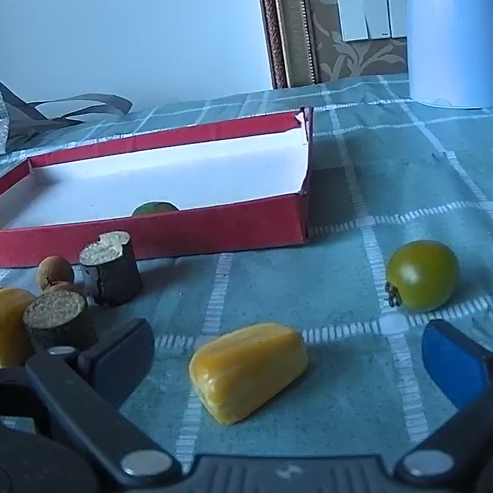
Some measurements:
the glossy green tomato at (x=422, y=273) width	3.5 cm.
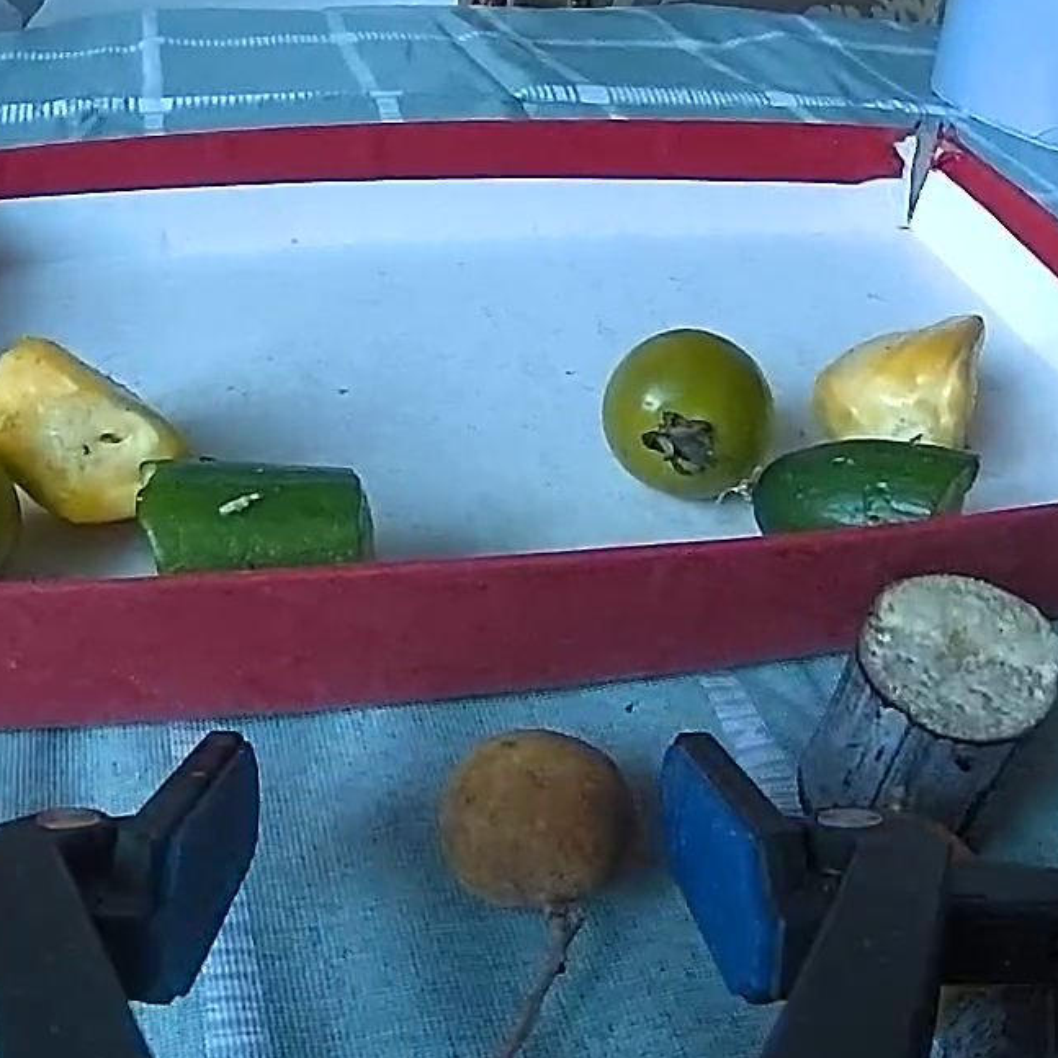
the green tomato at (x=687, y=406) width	3.3 cm.
